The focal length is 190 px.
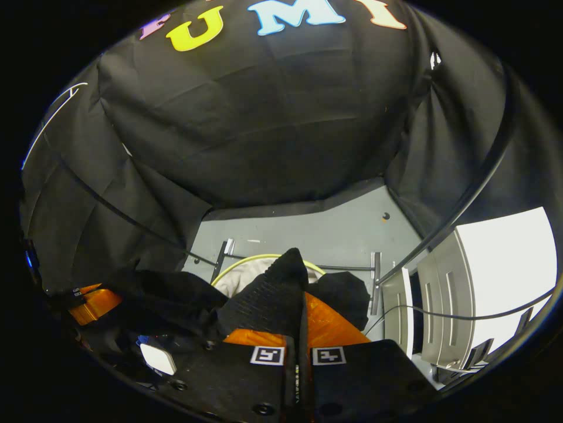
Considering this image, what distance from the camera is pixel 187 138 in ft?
2.651

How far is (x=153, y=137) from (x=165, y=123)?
0.122m

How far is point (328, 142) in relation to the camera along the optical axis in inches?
31.74

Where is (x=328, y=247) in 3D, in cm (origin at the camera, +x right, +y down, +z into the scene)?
(24.2, 21.0, 94.3)

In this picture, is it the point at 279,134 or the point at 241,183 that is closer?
the point at 279,134

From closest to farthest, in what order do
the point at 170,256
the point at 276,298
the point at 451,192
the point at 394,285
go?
the point at 276,298, the point at 394,285, the point at 451,192, the point at 170,256

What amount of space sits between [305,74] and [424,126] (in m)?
0.677

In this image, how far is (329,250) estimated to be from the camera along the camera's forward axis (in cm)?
92.7

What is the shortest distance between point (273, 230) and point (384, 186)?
2.573 feet

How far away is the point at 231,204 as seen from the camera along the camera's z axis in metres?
1.192

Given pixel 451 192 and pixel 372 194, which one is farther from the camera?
pixel 372 194

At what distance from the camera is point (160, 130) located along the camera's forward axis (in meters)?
0.743

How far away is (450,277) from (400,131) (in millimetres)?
893

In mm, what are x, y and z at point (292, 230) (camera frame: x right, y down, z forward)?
(64, 122, 1056)

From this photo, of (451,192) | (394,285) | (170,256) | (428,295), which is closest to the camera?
(428,295)

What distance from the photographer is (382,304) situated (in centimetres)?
64.8

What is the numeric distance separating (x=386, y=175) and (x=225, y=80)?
1084 millimetres

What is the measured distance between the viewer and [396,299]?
1.619 ft

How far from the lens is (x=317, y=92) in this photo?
0.617 metres

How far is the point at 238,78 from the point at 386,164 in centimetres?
97.9

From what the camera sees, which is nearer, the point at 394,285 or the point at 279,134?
the point at 394,285

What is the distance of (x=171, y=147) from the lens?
2.736ft

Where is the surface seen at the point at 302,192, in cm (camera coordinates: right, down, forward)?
(12.3, -12.1, 107.6)
